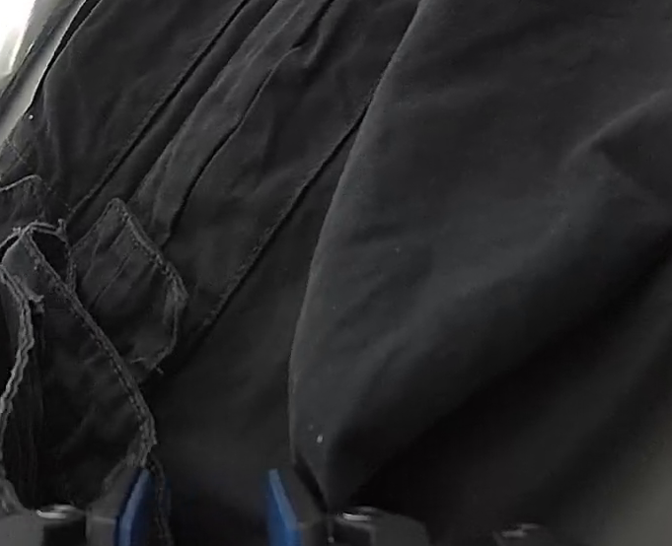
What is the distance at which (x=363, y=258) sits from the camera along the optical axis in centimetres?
17.4

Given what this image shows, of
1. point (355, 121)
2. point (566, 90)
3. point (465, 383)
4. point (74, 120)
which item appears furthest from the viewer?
point (74, 120)

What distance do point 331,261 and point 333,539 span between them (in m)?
0.088

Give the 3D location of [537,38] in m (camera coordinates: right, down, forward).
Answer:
(0.054, -0.061, 0.182)

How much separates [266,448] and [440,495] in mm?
66

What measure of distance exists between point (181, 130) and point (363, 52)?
80 mm

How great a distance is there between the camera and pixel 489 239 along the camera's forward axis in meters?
0.163

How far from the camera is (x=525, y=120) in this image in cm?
17.7

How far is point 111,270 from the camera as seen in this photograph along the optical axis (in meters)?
0.262

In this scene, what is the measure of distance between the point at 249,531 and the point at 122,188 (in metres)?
0.148

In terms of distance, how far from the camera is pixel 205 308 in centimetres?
24.2

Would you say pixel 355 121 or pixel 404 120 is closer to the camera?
pixel 404 120

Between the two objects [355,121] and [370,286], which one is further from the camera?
[355,121]

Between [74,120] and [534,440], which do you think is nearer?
[534,440]

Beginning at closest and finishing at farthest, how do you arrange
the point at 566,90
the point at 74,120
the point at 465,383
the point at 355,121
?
the point at 465,383 < the point at 566,90 < the point at 355,121 < the point at 74,120

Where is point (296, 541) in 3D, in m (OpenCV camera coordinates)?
(-0.005, 0.038, 0.100)

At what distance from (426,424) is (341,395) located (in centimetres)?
1.9

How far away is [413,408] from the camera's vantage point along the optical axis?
153mm

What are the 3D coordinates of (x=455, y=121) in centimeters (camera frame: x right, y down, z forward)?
(3.1, -3.8, 18.5)

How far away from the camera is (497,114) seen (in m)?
0.181

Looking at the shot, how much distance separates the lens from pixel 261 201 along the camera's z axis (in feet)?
0.799

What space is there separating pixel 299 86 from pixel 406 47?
0.058 metres

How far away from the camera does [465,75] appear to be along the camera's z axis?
0.187 m
